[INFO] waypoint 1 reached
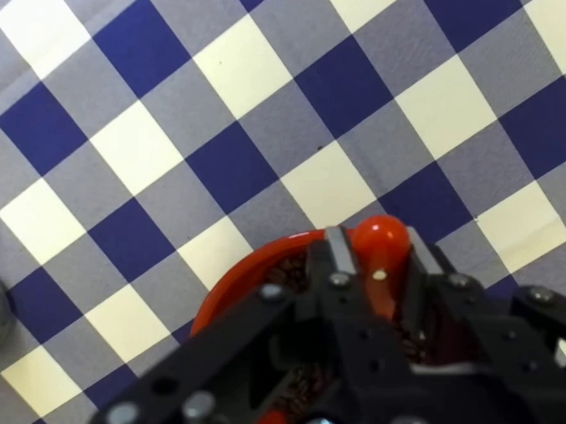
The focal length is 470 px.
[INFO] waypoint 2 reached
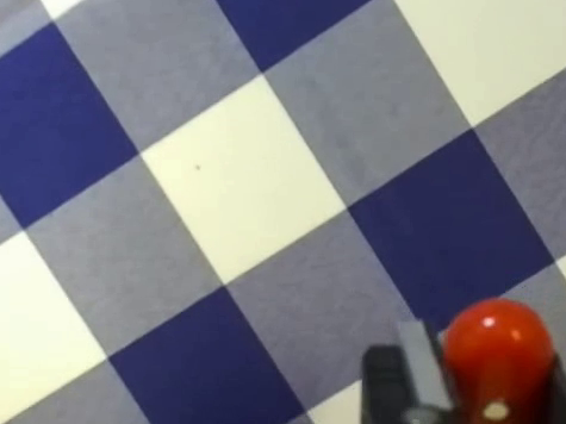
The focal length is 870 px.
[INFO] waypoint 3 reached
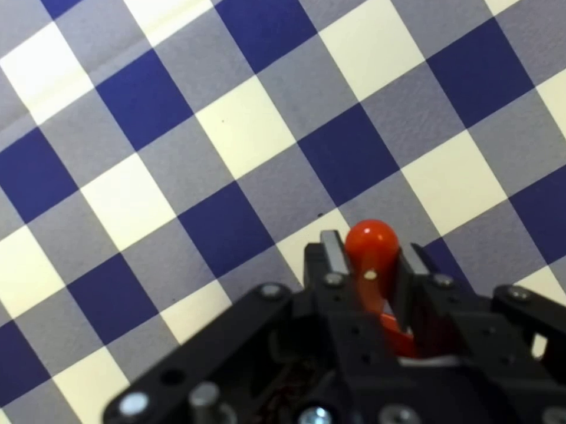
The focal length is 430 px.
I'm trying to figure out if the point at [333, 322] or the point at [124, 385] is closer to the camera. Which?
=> the point at [333, 322]
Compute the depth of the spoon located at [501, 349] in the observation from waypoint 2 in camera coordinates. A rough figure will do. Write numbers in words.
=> one hundred fifty-three millimetres
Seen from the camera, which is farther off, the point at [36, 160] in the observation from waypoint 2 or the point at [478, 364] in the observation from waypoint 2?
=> the point at [36, 160] in the observation from waypoint 2
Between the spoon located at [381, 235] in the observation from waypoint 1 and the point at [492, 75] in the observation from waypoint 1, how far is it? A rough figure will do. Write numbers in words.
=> one hundred fifty-nine millimetres
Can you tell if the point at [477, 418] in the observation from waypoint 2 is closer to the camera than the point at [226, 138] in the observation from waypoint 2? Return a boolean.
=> true
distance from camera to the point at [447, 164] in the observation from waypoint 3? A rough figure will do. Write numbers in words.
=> two hundred thirty-five millimetres
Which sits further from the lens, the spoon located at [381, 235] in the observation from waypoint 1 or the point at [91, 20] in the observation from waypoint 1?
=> the point at [91, 20] in the observation from waypoint 1
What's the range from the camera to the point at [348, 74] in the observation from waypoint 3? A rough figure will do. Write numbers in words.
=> two hundred thirty-four millimetres
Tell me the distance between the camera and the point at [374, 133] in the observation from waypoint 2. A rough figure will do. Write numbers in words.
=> two hundred thirty-nine millimetres
